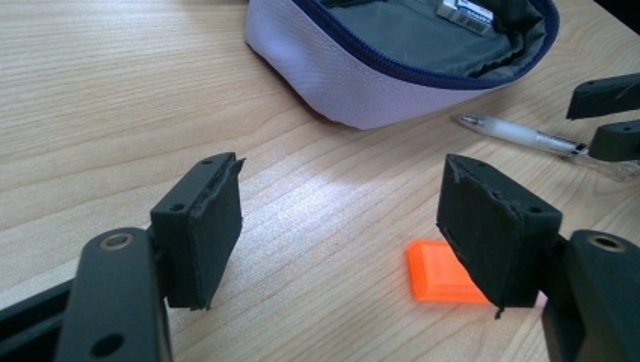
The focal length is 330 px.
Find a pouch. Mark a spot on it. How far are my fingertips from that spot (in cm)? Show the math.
Where the fingertips would meet: at (349, 186), depth ≈ 11.2 cm
Pouch: at (381, 64), depth ≈ 13.3 cm
Ahead = object depth - fingertip depth = 13.3 - 11.2 = 2.1 cm
Right of the fingertips ≈ 1.5 cm
Down from the fingertips ≈ -5.0 cm
Total distance = √(ahead² + right² + down²) = √(2.1² + 1.5² + (-5.0)²) = 5.6 cm
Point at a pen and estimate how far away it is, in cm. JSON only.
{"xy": [489, 125], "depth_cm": 20.2}
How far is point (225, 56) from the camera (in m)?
0.172
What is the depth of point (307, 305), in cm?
11.9
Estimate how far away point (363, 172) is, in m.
0.160
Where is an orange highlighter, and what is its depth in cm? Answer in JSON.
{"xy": [441, 279], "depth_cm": 12.6}
